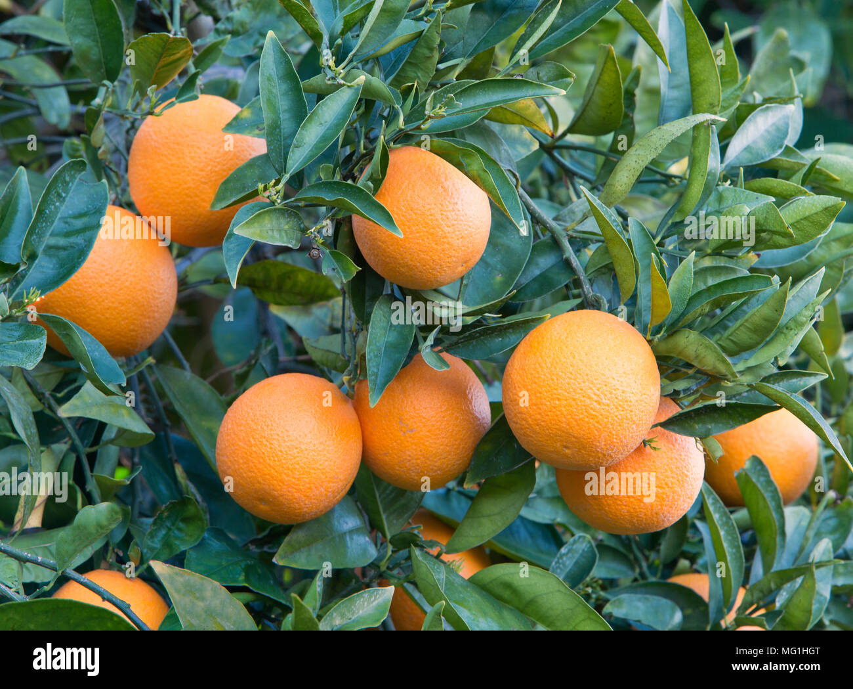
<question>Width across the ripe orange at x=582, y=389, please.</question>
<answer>Something like 7.4 cm.</answer>
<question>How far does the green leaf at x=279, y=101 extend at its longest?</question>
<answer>It comes to about 6.7 cm.</answer>
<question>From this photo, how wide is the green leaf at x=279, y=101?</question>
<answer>Just about 2.2 cm.</answer>
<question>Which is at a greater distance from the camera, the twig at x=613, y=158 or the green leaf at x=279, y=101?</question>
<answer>The more distant is the twig.</answer>
